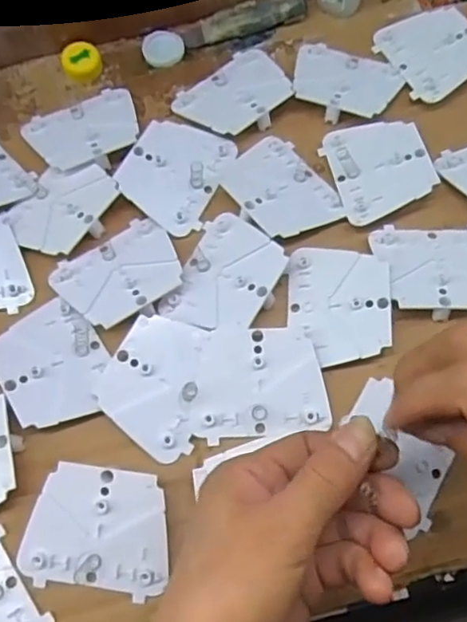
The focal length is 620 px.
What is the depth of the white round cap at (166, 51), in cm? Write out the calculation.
Edges: (141, 48), (185, 48)
Real size ≈ 3.5 cm
Apparent size = 185 - 141 = 44 px
Distance = focal length · real size / apparent size = 620 · 3.5 / 44 = 49.3 cm
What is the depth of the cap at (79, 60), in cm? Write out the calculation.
Edges: (60, 60), (102, 60)
Real size ≈ 3.3 cm
Apparent size = 102 - 60 = 42 px
Distance = focal length · real size / apparent size = 620 · 3.3 / 42 = 48.7 cm
